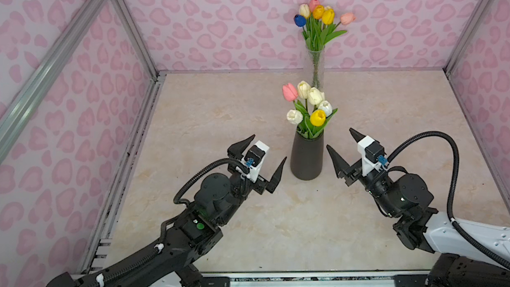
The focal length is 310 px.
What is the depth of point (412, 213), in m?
0.615
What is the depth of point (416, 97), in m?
1.157
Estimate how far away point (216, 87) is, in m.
1.184
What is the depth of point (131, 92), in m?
1.119
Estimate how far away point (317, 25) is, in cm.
96.7
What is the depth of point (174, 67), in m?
1.248
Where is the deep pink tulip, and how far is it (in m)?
(290, 92), 0.761 m
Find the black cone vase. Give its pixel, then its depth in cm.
(306, 160), 92.5 cm
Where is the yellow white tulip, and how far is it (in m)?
(304, 10), 0.964 m
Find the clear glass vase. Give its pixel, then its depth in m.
(315, 54), 1.038 m
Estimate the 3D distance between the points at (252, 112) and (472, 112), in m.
0.810
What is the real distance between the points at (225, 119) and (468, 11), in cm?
92.2
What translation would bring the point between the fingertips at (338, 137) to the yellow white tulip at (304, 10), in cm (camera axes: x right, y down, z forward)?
-7.0, -36.9, 21.7
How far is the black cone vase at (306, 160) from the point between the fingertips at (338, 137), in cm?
21.0
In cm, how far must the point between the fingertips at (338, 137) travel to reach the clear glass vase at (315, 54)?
37.9
